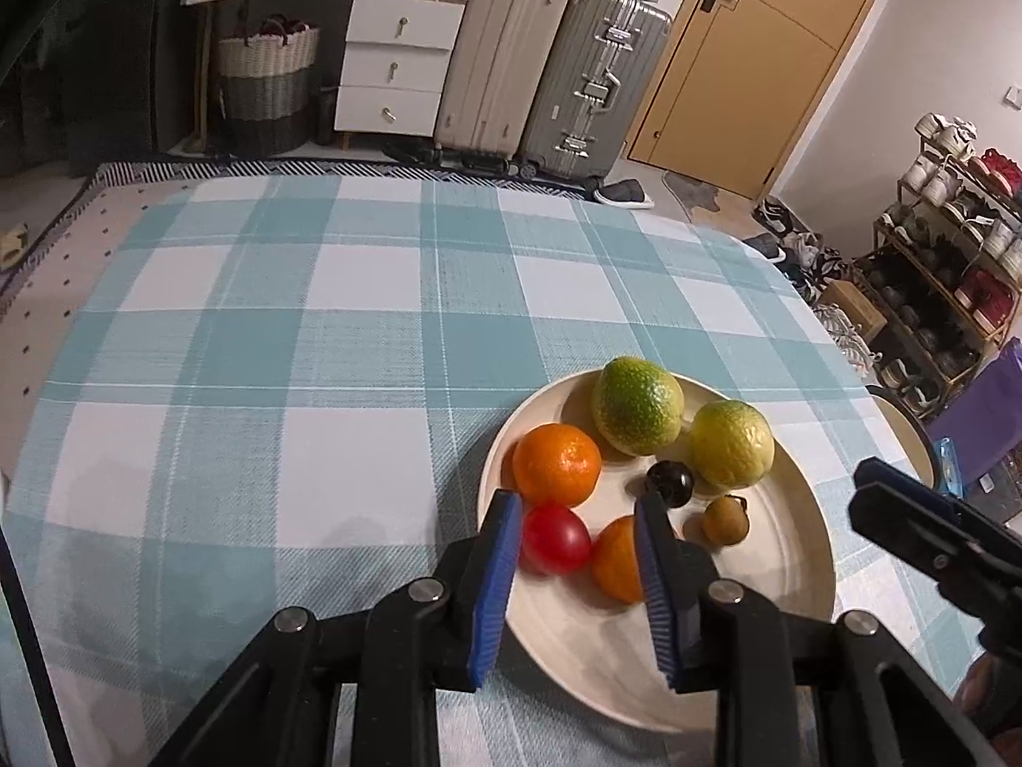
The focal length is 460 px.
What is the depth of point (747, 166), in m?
2.406
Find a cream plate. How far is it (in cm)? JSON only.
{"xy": [589, 642], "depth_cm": 19.7}
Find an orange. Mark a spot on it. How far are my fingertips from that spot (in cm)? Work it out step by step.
Where the fingertips would meet: pixel (579, 506), depth ≈ 13.1 cm
Orange: pixel (556, 458), depth ≈ 22.1 cm
Forward = object depth - fingertip depth = 22.1 - 13.1 = 9.0 cm
Right of the fingertips ≈ -1.2 cm
Down from the fingertips ≈ 0.0 cm
Straight-line distance = √(forward² + right² + down²) = √(9.0² + (-1.2)² + 0.0²) = 9.1 cm
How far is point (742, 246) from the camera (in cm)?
59.6
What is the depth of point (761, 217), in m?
2.335
